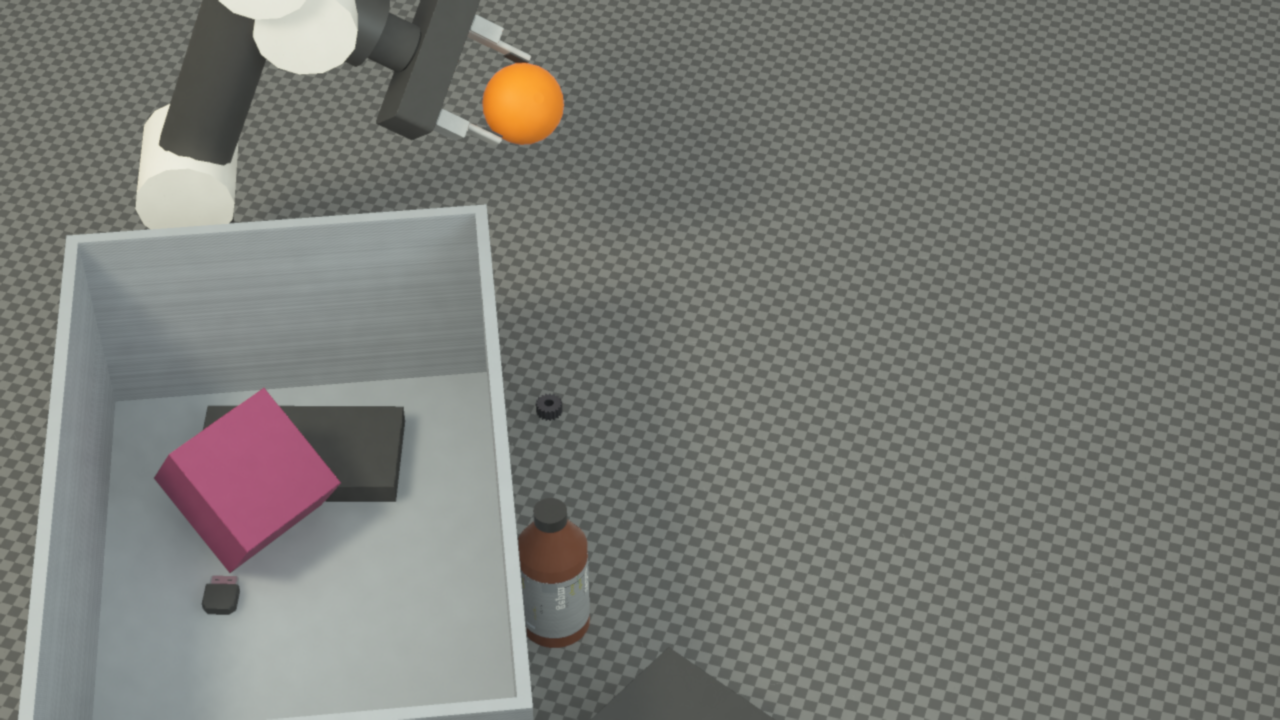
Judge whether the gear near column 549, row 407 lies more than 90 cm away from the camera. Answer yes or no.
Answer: yes
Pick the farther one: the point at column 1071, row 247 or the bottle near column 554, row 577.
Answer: the point at column 1071, row 247
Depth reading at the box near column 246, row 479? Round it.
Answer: 216 cm
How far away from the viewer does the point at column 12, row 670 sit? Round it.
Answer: 212 cm
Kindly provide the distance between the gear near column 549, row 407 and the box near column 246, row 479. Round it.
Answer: 33 cm
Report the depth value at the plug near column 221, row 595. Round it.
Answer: 216 cm
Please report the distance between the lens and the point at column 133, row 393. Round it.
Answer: 235 cm
